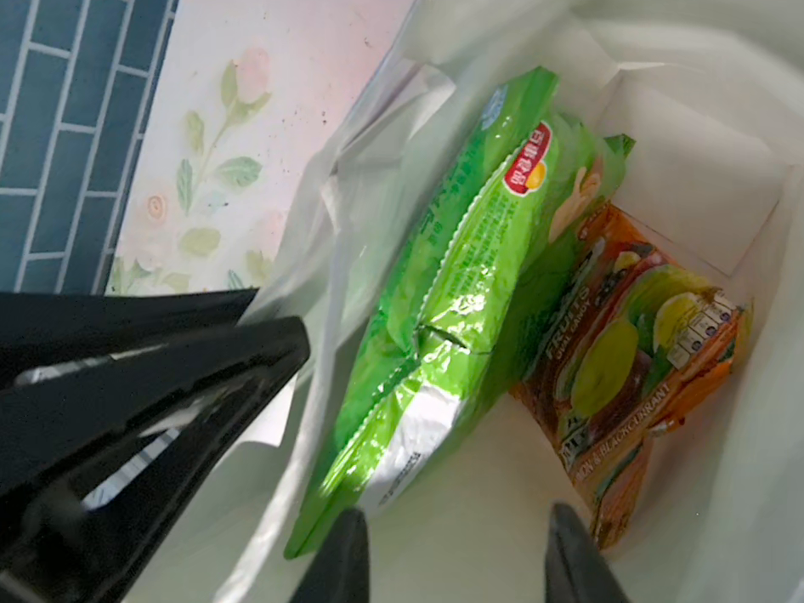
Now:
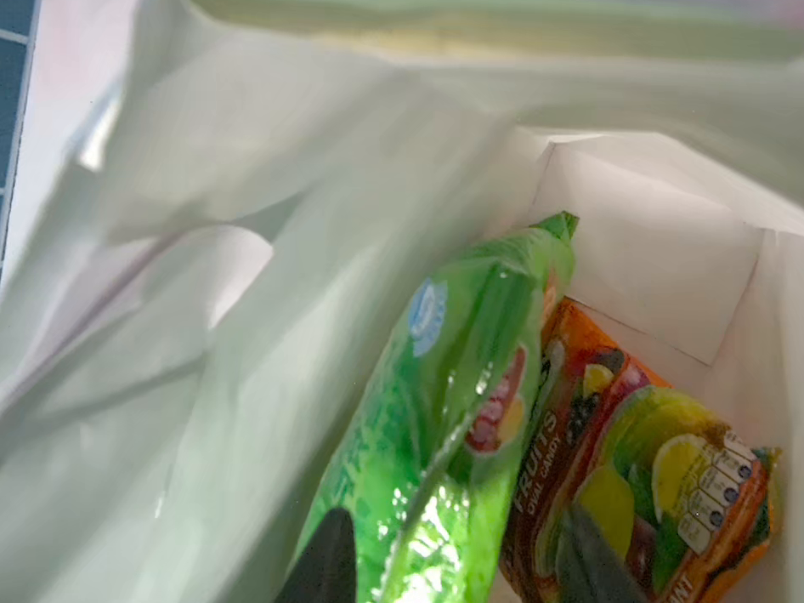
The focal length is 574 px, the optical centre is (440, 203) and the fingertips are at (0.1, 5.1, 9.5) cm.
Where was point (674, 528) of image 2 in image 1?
[664, 355]
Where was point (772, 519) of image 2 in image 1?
[737, 354]
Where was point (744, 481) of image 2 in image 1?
[723, 322]
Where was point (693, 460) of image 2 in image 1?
[687, 308]
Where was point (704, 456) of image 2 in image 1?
[696, 306]
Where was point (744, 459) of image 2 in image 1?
[726, 308]
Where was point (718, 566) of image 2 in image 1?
[691, 376]
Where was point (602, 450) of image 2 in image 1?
[620, 307]
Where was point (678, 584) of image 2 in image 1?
[660, 389]
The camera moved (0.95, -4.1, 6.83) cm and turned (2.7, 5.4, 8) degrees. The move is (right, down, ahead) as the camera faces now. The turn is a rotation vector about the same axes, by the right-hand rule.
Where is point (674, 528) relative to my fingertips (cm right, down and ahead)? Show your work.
Same point in image 1: (664, 355)
Lens distortion: small
Without the rotation = (664, 355) rotated by (-2.7, -5.4, -8) degrees = (626, 350)
Shift in y = 350 - 528 = -178 px
Pixels from centre = 350 - 203 = 147 px
Depth = (focal length * move down - pixels from centre * move ahead) / shift = (574 * (-4.1) - 147 * 6.83) / (-178) = (-2353.4 - 1004.01) / (-178) = -3357.41 / (-178) = 18.9 cm
Right of the camera ≈ 7.6 cm
Down from the camera ≈ 10.0 cm
From the fingertips = (right, down, depth) - fingertips = (7.6, 10.0, 18.9) - (0.1, 5.1, 9.5) = (7.5, 4.9, 9.4) cm
Between the fingers? no
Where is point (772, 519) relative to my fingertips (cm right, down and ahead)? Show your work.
Same point in image 1: (737, 354)
Lens distortion: small
Without the rotation = (737, 354) rotated by (-2.7, -5.4, -8) degrees = (694, 338)
Shift in y = 338 - 519 = -181 px
Pixels from centre = 338 - 203 = 135 px
Depth = (focal length * move down - pixels from centre * move ahead) / shift = (574 * (-4.1) - 135 * 6.83) / (-181) = (-2353.4 - 922.05) / (-181) = -3275.45 / (-181) = 18.1 cm
Right of the camera ≈ 10.5 cm
Down from the camera ≈ 9.3 cm
From the fingertips = (right, down, depth) - fingertips = (10.5, 9.3, 18.1) - (0.1, 5.1, 9.5) = (10.4, 4.2, 8.6) cm
Between the fingers? no
